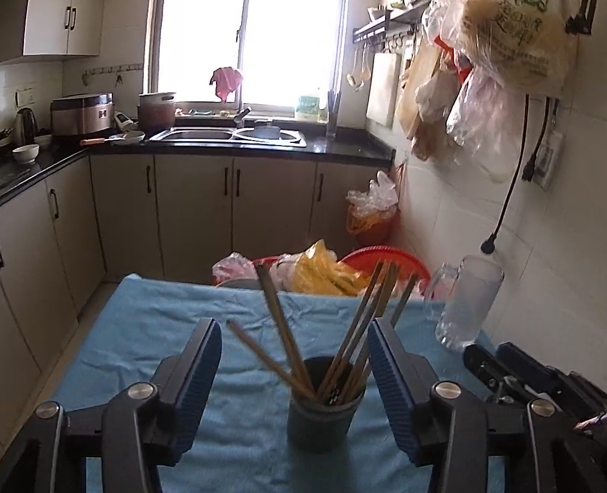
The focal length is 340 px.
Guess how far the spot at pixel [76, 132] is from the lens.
1.247 meters
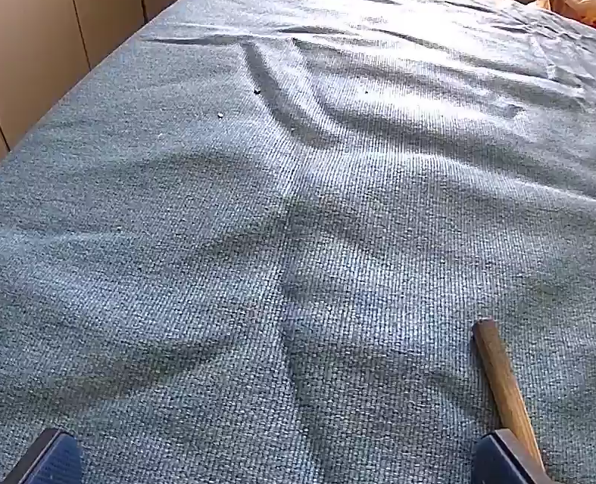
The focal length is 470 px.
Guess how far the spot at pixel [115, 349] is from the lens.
0.125 meters
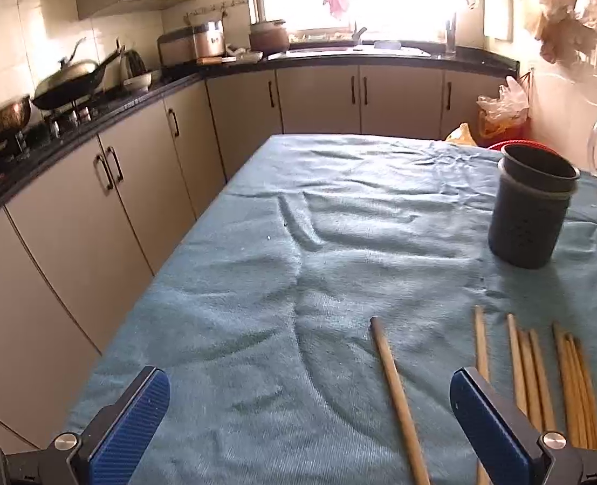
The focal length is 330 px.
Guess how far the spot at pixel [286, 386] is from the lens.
0.206 meters
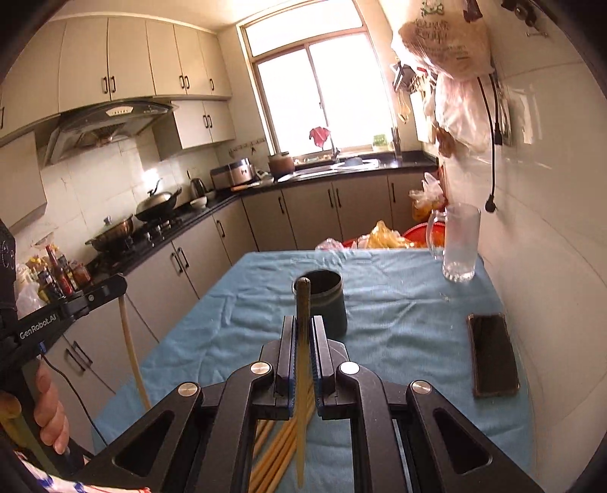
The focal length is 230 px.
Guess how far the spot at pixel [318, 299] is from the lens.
0.345 meters
